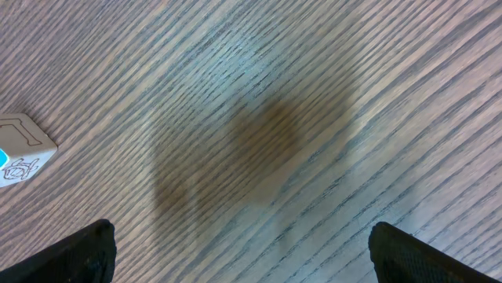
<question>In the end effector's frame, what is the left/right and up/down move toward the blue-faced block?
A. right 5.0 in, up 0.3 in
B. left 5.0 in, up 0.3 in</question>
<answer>B. left 5.0 in, up 0.3 in</answer>
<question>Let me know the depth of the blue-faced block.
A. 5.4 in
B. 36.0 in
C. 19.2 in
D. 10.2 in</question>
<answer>A. 5.4 in</answer>
